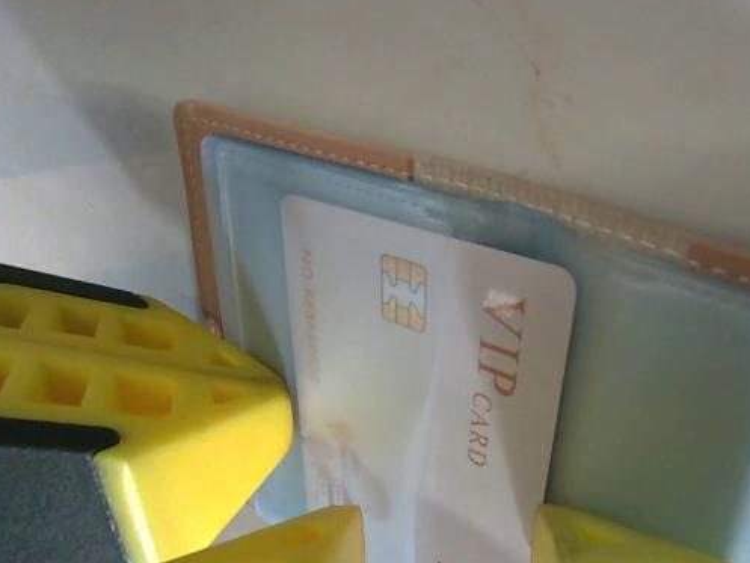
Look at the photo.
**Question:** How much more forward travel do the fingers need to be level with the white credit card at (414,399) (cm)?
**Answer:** 1.6 centimetres

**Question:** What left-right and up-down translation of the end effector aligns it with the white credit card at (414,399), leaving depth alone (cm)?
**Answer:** left by 0.6 centimetres, then up by 1.5 centimetres

